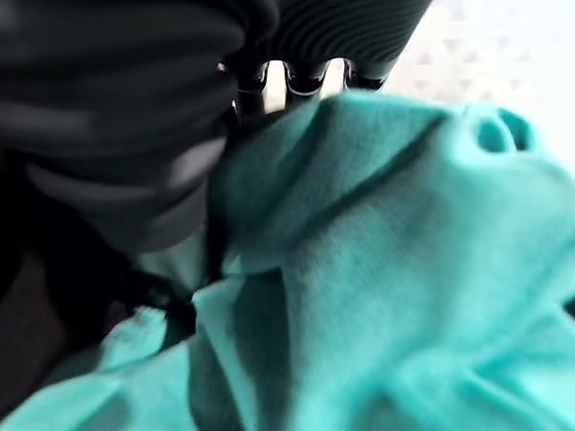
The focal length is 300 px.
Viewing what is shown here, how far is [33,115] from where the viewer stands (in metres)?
0.06

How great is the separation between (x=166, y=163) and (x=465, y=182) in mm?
78

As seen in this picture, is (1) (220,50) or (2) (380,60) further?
(2) (380,60)

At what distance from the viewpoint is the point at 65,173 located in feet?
0.20

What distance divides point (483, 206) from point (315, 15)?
69 millimetres

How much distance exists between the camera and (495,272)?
0.272ft

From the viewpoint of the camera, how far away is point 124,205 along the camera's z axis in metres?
0.07

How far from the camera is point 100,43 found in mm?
47

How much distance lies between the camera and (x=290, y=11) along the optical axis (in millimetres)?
82

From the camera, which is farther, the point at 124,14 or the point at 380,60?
the point at 380,60

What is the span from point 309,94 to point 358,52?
23 millimetres

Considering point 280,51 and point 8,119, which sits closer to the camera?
point 8,119

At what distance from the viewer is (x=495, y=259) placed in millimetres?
84

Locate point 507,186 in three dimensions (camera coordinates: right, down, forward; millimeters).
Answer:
(60, -8, 85)

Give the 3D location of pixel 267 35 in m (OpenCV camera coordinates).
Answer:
(-0.005, -0.043, 0.074)

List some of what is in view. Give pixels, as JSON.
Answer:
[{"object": "teal garment", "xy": [385, 269]}]

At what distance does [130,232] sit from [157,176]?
0.078 feet

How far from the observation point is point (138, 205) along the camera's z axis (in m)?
0.08
